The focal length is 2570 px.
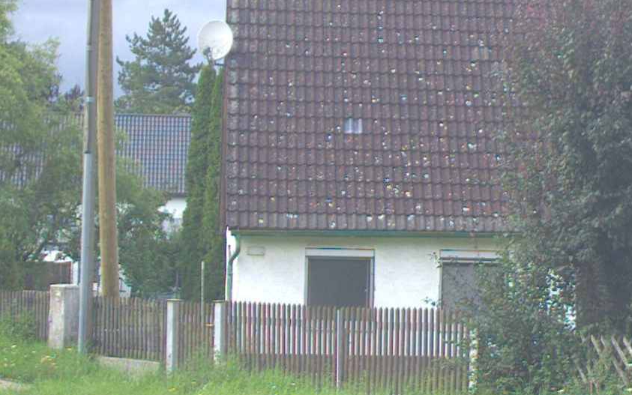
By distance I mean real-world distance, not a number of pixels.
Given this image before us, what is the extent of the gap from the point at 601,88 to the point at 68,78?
4644cm

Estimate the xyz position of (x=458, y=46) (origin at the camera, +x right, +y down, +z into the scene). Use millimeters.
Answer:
(2315, -2449, 41756)

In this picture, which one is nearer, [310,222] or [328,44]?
[310,222]

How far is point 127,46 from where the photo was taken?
3560 centimetres

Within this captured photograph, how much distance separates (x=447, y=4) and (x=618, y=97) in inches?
704

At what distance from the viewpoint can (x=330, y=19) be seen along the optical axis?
41.9 m

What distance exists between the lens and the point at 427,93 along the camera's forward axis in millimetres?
40980

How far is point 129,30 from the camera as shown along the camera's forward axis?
35.6m

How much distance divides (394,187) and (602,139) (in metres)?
14.8

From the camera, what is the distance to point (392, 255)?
1553 inches

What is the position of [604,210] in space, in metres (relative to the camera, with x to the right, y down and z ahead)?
(2.84, 0.13, 25.18)

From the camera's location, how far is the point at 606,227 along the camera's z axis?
2508 cm

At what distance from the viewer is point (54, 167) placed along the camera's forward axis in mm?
67923

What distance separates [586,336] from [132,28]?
11.7 metres

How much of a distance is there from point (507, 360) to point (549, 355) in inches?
18.6

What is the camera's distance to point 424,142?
40.3 m

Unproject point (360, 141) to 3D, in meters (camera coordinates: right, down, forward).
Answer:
(0.69, -0.87, 40.30)

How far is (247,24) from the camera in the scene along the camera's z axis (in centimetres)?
4135

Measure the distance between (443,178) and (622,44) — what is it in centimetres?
1458
